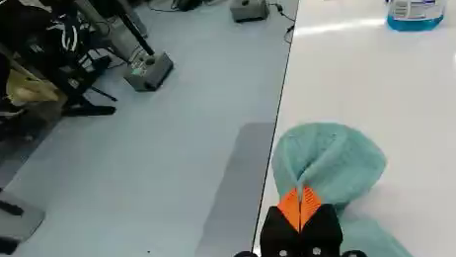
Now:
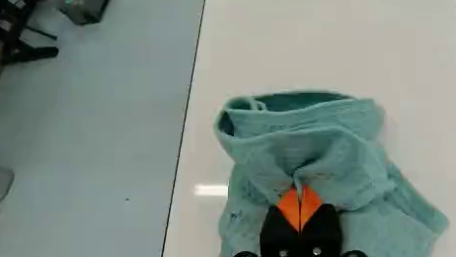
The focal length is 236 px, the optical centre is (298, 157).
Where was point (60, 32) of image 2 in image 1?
[121, 95]
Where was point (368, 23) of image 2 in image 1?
[411, 129]
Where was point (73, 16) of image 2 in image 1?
[135, 84]
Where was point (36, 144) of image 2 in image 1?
[75, 189]
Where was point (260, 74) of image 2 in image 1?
hidden
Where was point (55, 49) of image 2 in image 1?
[113, 109]
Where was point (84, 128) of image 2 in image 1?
[124, 178]
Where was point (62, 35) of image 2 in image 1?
[122, 97]
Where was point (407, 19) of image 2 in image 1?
[440, 129]
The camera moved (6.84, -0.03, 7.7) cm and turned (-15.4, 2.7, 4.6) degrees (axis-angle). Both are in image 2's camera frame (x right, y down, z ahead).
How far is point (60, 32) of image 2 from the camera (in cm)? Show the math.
Match in image 1: (121, 95)
Lens distortion: too large to triangulate
Depth by eye: about 173.7 cm
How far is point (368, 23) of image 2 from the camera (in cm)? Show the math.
Match in image 1: (411, 129)
Lens distortion: small
Corrected for the turn = (411, 129) rotated by (15.4, -2.7, -4.6) degrees = (400, 53)
Disparity in x = 400 - 368 = 32 px
Pixels from centre = 400 - 298 = 102 px
Depth = (focal length * move right - pixels from centre * move ahead) / disparity = (236 * 6.84 - 102 * 7.7) / 32 = (1614.24 - 785.4) / 32 = 828.84 / 32 = 25.9 cm
